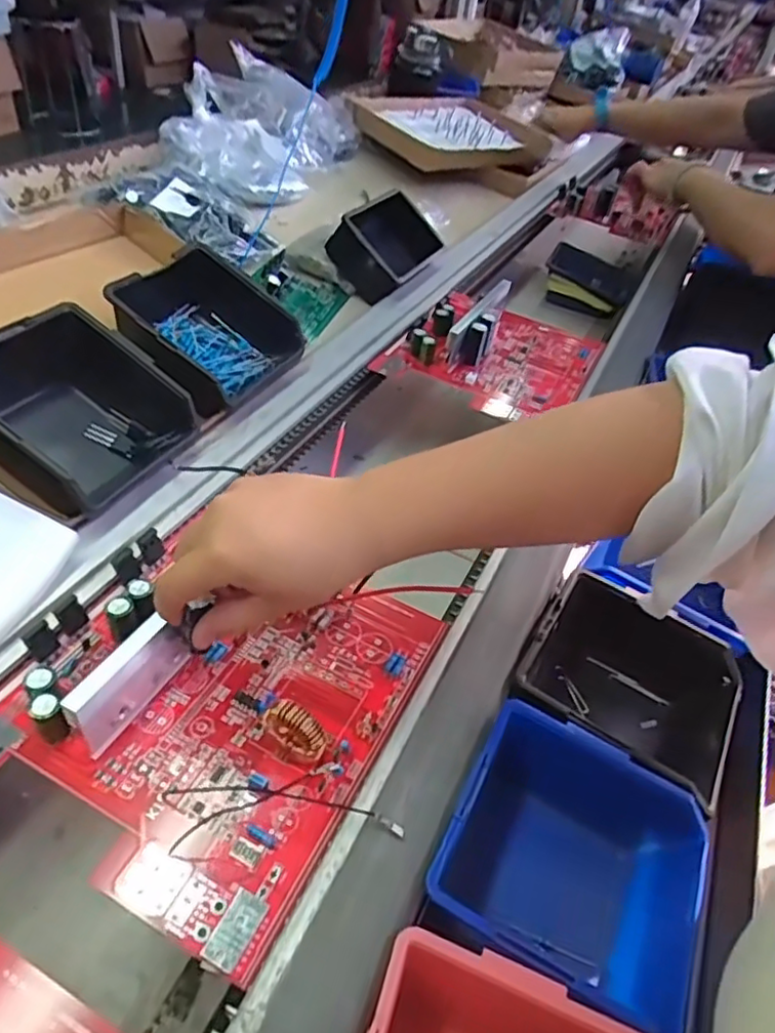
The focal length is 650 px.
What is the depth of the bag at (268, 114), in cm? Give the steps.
Edges: (194, 62), (352, 153)
Actual span ≈ 25.7 cm
Apparent span = √((352 − 194)² + (153 − 62)²) = 182 px
Distance from the camera = focal length × actual span / apparent span = 650 × 25.7 / 182 = 91.8 cm
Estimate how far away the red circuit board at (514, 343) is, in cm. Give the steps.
Edges: (368, 369), (604, 343)
Actual span ≈ 25.1 cm
Apparent span = √((604 − 368)² + (369 − 343)²) = 237 px
Distance from the camera = focal length × actual span / apparent span = 650 × 25.1 / 237 = 68.8 cm
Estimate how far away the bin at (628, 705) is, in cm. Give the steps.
Edges: (541, 621), (729, 740)
Actual span ≈ 14.4 cm
Apparent span = √((729 − 541)² + (740 − 621)²) = 222 px
Distance from the camera = focal length × actual span / apparent span = 650 × 14.4 / 222 = 42.2 cm
